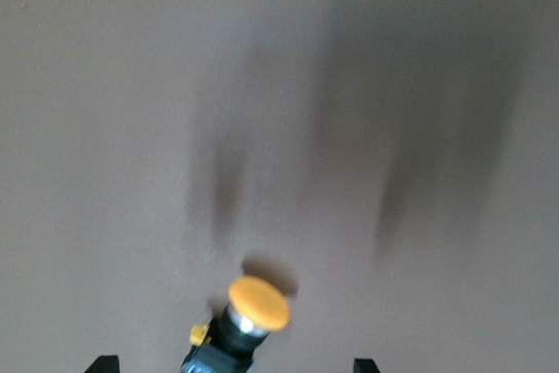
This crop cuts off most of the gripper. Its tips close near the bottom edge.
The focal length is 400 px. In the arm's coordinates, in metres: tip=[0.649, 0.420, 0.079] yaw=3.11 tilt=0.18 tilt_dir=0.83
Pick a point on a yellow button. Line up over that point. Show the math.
Yellow button: at (257, 300)
Where the gripper would land: (255, 312)
Offset right in the image ≈ 0.000 m
Offset up in the image ≈ 0.004 m
Image right, in the arm's axes = (cos(yaw), sin(yaw)) = (cos(3.11), sin(3.11)) = (-1.000, 0.032)
Image up, in the arm's axes = (-sin(yaw), cos(yaw)) = (-0.032, -1.000)
Move = offset right × image right + offset up × image up = 0.000 × (-1.000, 0.032) + 0.004 × (-0.032, -1.000) = (0.000, -0.004) m
Goal = tip + move = (0.649, 0.420) + (0.000, -0.004) = (0.649, 0.416) m
Length of the move = √(0.000² + (-0.004)²) = 0.004 m
Lined up before moving (within 0.02 m)? 0.004 < 0.02, so yes
